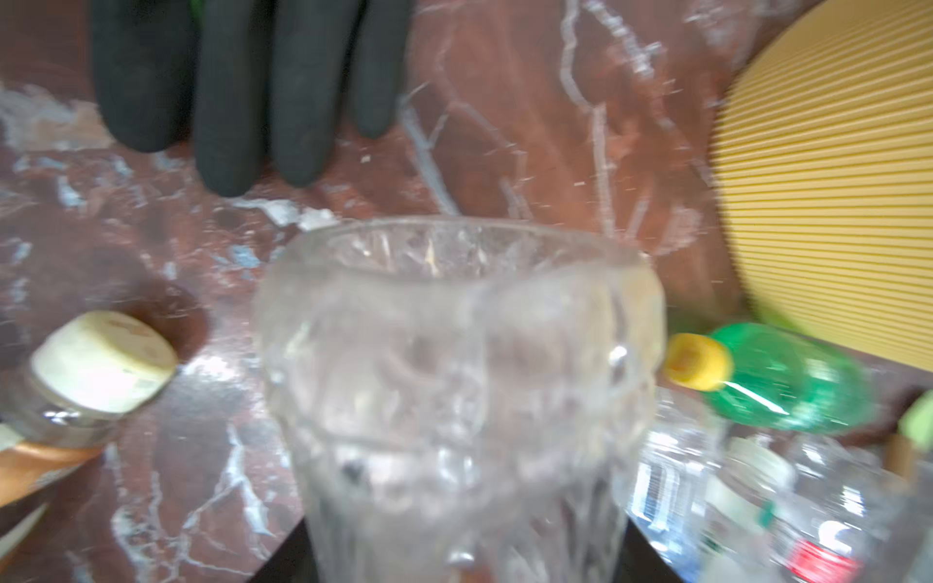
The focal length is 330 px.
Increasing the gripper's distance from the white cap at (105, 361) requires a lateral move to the right.
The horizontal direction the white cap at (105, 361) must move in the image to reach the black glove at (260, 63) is right.
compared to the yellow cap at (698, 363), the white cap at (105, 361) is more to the left in this shot.
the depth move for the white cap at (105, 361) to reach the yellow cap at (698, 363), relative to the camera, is farther
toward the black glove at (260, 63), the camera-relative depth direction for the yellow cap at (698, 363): closer
